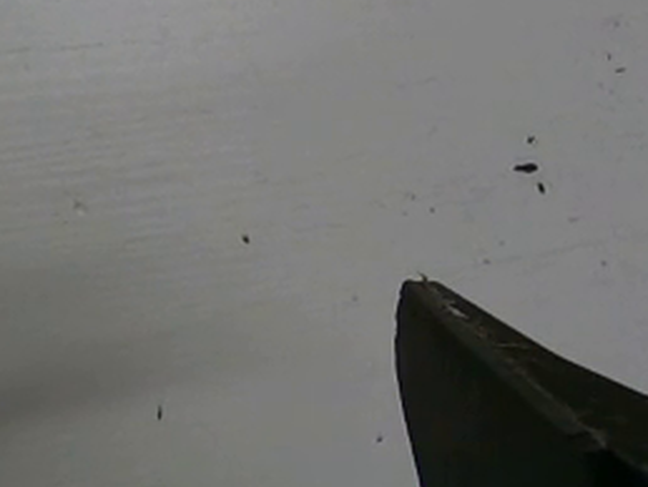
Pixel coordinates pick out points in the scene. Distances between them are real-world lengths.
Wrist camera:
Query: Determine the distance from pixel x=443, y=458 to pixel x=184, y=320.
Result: 17.1 cm
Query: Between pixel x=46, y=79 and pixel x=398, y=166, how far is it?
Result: 11.0 cm
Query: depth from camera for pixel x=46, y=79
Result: 25.9 cm
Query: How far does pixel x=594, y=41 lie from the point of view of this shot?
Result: 32.1 cm
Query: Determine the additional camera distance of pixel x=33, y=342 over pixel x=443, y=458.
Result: 14.5 cm
